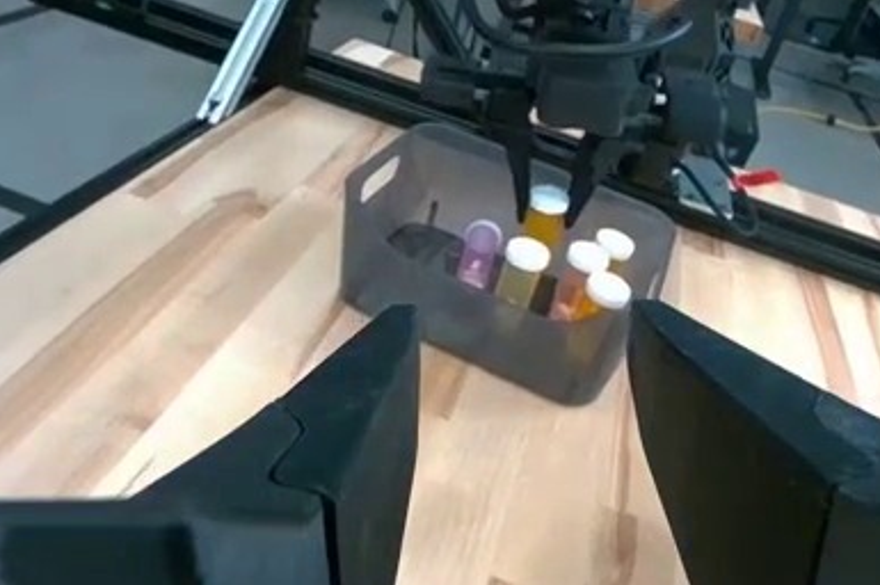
Q: How far apart sideways are the gripper tips and the white cap seen at [606, 289], and in what direction in m?
A: Just about 0.068 m to the right.
Q: What depth does the camera see the white cap seen at [606, 289] at in m?
A: Close to 0.433 m.
